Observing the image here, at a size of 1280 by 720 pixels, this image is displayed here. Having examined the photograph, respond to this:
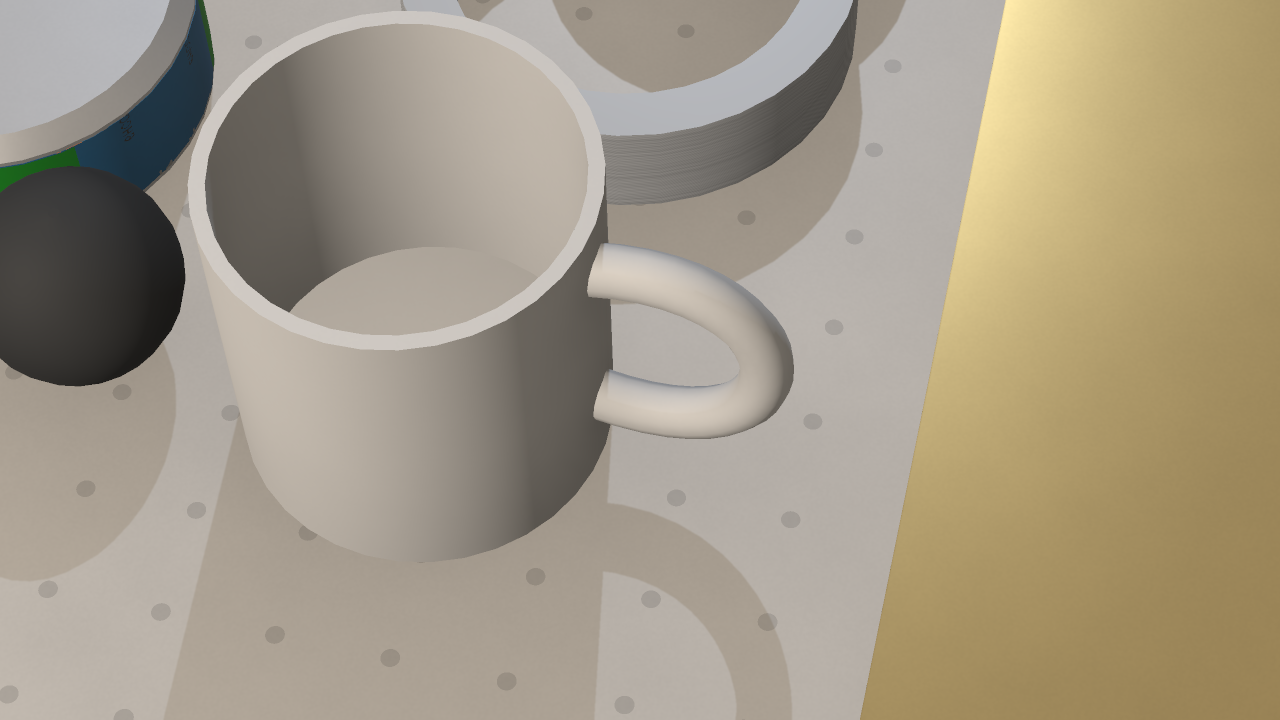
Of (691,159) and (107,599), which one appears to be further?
(691,159)

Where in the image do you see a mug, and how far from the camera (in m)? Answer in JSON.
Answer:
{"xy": [427, 234], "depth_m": 0.581}

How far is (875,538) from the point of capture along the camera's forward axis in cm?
55.2

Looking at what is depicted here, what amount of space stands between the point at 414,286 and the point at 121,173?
64 mm

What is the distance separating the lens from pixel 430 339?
1.599ft

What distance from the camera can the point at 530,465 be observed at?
534 mm

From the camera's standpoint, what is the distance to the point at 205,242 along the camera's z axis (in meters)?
0.498

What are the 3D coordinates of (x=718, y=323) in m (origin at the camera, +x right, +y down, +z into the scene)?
(0.014, -0.006, 0.506)

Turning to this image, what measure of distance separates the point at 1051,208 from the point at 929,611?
9.8cm

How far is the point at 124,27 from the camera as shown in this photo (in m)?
0.576

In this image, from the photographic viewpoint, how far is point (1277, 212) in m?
0.592

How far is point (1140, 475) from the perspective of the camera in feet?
1.834

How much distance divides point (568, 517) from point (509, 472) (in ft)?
0.092

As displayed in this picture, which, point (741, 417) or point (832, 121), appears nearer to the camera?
point (741, 417)

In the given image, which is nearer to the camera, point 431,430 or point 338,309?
point 431,430

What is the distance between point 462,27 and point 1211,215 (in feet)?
0.550

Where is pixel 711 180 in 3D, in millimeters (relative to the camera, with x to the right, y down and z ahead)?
(15, -37, 592)

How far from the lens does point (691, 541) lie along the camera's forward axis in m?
0.552
